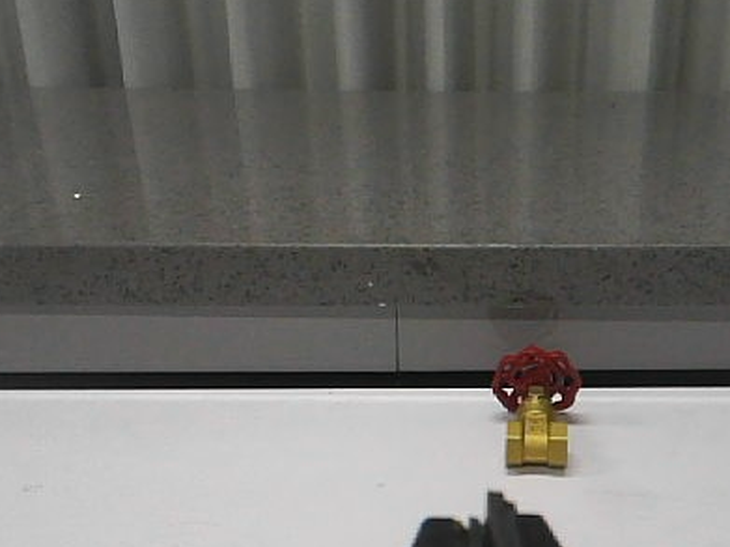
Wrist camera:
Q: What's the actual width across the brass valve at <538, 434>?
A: 32 mm
